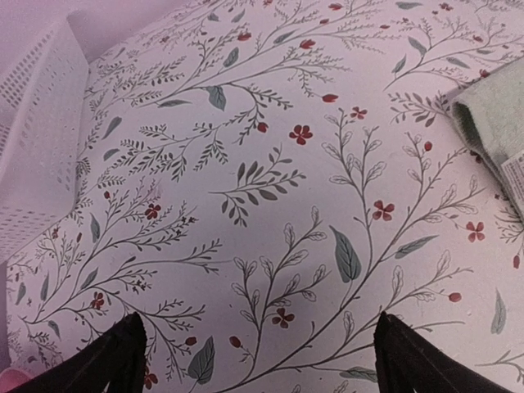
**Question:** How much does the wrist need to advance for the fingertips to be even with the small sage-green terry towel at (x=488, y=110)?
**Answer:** Only counting the approach direction, the small sage-green terry towel at (x=488, y=110) is forward of the fingertip plane by 3.3 in.

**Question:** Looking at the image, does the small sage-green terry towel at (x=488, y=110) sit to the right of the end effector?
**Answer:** yes

